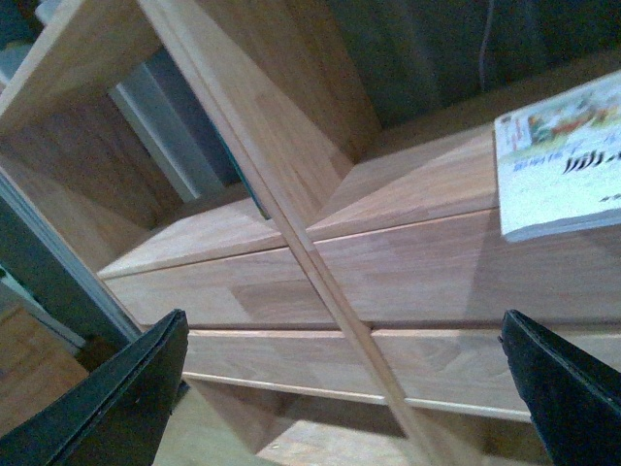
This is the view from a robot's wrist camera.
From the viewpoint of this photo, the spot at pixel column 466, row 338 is 43.5cm away.
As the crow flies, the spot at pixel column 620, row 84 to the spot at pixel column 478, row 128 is 12.9cm.
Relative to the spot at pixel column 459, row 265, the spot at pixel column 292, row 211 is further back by 6.8cm.
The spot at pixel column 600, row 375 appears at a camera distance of 7.3cm.
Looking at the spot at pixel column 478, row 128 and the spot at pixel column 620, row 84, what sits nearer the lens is the spot at pixel column 620, row 84.
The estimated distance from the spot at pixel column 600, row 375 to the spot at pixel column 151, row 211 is 98.0cm.
